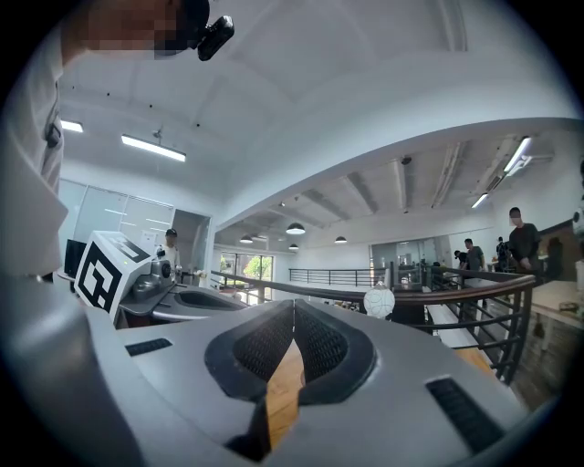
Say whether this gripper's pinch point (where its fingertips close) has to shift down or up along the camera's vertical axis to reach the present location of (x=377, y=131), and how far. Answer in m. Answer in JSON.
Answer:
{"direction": "up", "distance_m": 0.975}

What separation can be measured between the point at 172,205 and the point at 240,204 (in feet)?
5.642

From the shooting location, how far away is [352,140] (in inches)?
45.10

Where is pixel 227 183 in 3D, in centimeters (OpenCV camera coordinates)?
(-179.1, -134.6, 343.9)

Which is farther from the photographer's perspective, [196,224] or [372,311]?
[196,224]

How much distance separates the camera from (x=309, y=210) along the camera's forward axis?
224.58 inches

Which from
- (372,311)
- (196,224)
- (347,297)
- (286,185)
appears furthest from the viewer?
(196,224)

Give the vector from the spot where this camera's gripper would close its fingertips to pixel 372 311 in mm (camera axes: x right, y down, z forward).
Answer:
(334, 271, 374)

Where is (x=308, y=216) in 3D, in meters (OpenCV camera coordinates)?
(0.705, -0.763, 6.302)

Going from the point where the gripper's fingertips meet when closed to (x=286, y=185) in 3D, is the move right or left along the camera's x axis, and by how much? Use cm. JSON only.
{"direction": "left", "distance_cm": 8.8}

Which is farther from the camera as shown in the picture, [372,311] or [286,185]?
[286,185]

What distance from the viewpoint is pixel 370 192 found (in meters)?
4.546

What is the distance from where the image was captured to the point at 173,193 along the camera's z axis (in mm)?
2551

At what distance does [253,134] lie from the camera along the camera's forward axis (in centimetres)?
247.0

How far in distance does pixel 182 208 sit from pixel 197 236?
830 millimetres

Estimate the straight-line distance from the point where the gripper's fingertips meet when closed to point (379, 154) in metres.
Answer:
1.409

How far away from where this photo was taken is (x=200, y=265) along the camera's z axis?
3.092 meters

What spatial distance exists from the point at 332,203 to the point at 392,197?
242.0 centimetres

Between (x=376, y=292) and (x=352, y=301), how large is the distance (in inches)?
22.44

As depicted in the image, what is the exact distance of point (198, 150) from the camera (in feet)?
8.507

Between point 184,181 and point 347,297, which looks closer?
point 347,297

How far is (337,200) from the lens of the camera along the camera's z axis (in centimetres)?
519.3

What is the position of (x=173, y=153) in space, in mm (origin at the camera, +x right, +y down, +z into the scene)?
(-1964, -1307, 1657)

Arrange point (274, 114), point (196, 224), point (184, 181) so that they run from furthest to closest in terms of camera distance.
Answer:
point (196, 224), point (184, 181), point (274, 114)

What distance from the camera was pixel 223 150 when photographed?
8.977 ft

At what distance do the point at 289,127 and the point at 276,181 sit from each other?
105.9cm

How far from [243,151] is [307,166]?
227.1 centimetres
